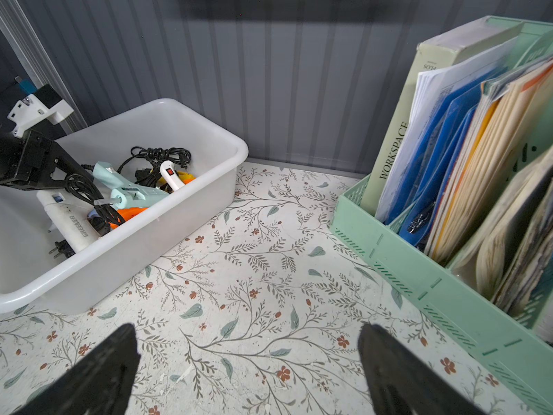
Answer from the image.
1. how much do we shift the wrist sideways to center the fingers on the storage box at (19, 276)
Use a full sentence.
Measured sideways from the fingers, the position of the storage box at (19, 276) is 30.8 cm to the left.
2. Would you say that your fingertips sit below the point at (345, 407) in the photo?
No.
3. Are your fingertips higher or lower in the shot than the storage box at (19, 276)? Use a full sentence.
In the shot, the fingertips appear lower than the storage box at (19, 276).
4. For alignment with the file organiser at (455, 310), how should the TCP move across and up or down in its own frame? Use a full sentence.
The sideways and vertical offset from the gripper's axis to the file organiser at (455, 310) is 25.6 cm to the right and 15.7 cm down.
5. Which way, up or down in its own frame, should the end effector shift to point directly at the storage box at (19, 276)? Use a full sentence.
In the tool frame, pointing straight at the storage box at (19, 276) requires the gripper to move down.
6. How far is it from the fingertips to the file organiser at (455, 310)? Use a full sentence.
The file organiser is located 33.4 cm from the end effector's fingertips.
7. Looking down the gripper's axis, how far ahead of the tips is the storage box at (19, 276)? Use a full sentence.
Counting only the direction the gripper points, the storage box at (19, 276) is ahead of the jaw tips by 16.8 cm.
